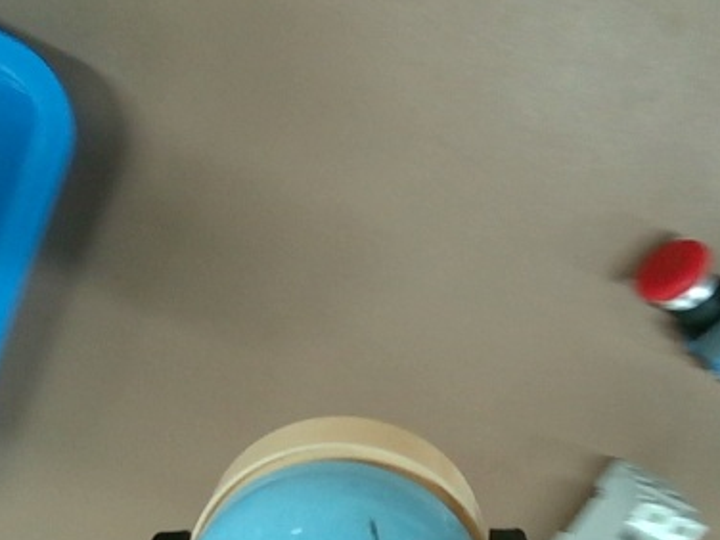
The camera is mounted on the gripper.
depth to the spot at pixel (110,418): 40.4 cm
depth to the spot at pixel (334,246): 37.2 cm
depth to the spot at pixel (383,96): 34.9 cm
depth to the spot at pixel (161,20): 33.9 cm
depth to the spot at pixel (460,112): 35.0 cm
